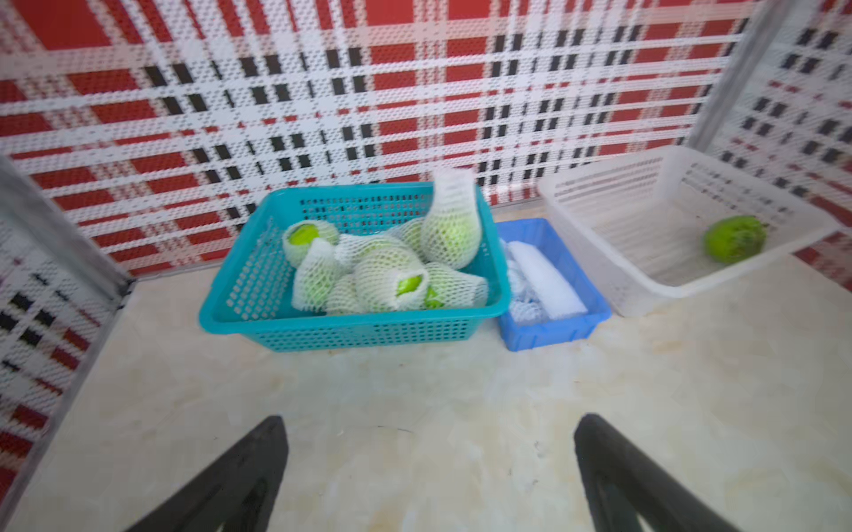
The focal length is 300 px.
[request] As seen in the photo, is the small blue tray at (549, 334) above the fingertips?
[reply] Yes.
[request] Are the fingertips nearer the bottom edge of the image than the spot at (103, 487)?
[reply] No.
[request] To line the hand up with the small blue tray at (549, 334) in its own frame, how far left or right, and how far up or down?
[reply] In the tool frame, pointing the fingers straight at the small blue tray at (549, 334) calls for a shift of 15.1 cm to the right and 15.9 cm down.
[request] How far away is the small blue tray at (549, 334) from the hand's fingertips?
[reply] About 32.4 cm from the small blue tray at (549, 334).
